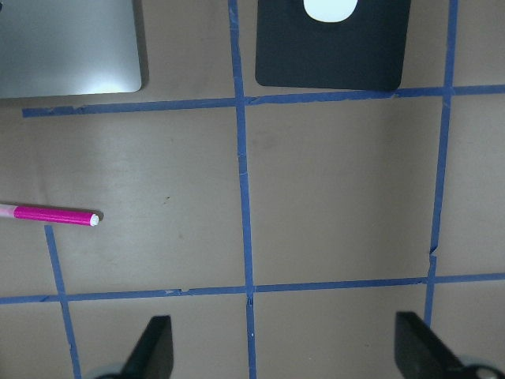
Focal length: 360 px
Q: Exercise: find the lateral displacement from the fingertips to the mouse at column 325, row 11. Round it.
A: right by 6 centimeters
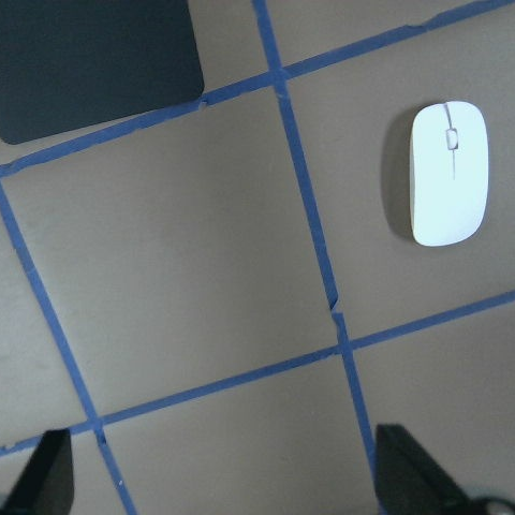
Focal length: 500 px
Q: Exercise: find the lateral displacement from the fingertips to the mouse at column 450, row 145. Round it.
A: right by 19 centimeters
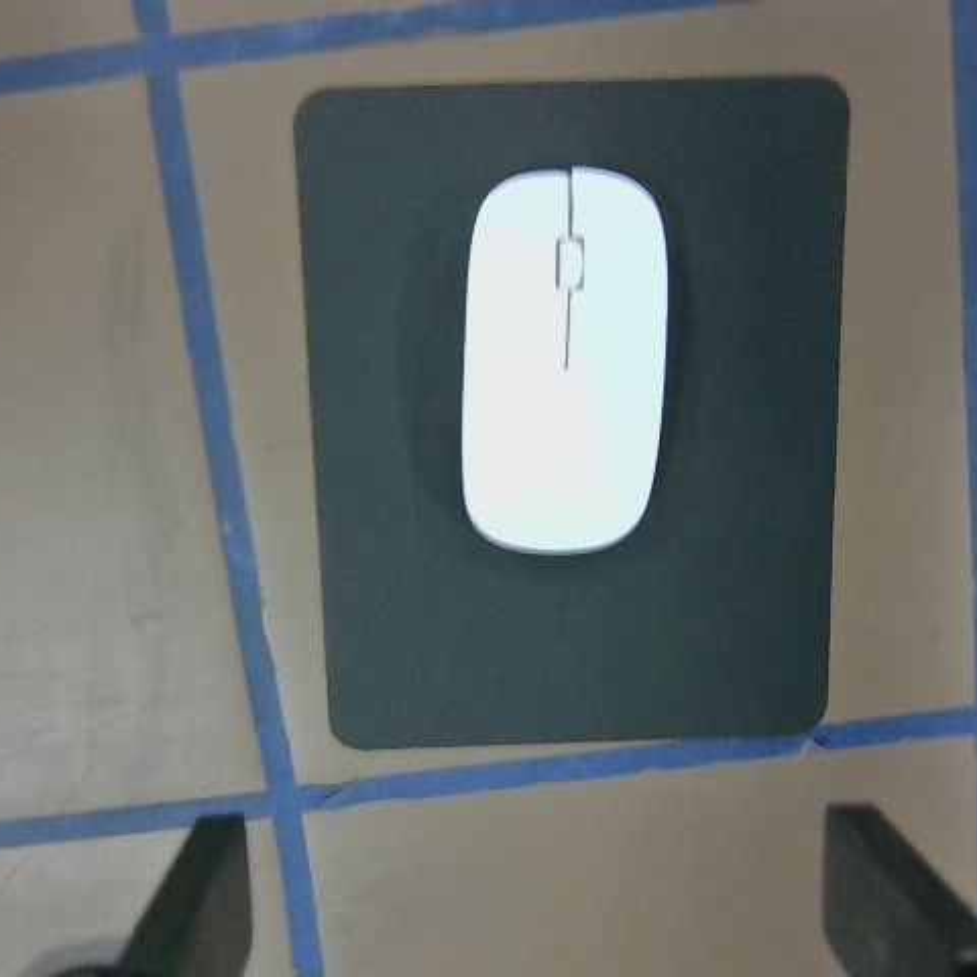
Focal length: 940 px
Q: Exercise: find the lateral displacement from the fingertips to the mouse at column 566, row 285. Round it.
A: right by 2 centimeters
